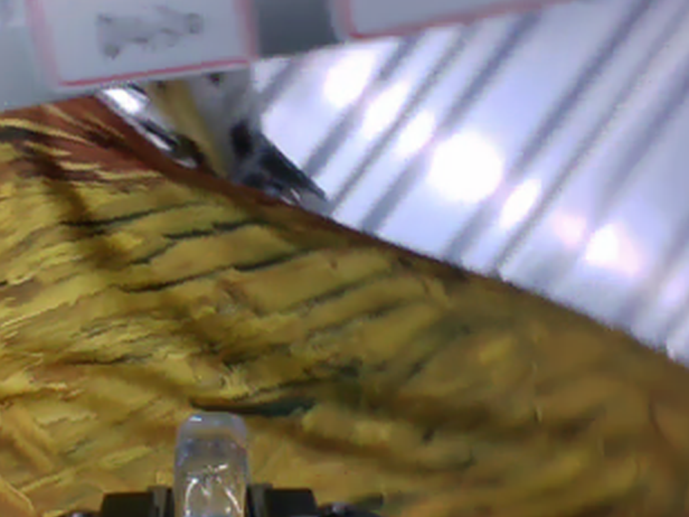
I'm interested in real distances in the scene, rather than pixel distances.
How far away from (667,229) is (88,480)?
0.29m

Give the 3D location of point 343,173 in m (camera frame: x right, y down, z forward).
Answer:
(-0.001, -0.041, 0.490)

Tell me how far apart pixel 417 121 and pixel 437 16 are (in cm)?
38.8

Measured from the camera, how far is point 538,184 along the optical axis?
19.40 inches

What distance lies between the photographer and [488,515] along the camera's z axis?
0.47 metres

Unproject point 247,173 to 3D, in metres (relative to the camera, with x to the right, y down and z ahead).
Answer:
(-0.044, -0.038, 0.454)

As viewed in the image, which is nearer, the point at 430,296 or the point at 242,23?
the point at 242,23

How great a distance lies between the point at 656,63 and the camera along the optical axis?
1.650 feet

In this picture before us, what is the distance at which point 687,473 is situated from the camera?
18.70 inches

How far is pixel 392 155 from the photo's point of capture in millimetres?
492

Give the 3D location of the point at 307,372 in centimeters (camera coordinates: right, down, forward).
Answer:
(-1.7, 5.3, 47.1)

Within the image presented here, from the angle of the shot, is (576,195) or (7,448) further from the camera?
(576,195)

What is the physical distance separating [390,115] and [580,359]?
0.14 meters

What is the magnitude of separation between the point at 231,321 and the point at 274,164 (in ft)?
0.25

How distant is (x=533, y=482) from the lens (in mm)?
470

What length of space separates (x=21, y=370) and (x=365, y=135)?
20.0cm

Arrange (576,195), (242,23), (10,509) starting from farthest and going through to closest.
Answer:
(576,195)
(10,509)
(242,23)

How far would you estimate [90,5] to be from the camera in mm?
107

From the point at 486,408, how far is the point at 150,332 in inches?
6.20

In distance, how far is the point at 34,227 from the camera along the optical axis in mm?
472

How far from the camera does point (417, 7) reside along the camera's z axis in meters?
0.11

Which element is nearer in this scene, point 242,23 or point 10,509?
point 242,23

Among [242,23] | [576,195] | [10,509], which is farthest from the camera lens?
[576,195]
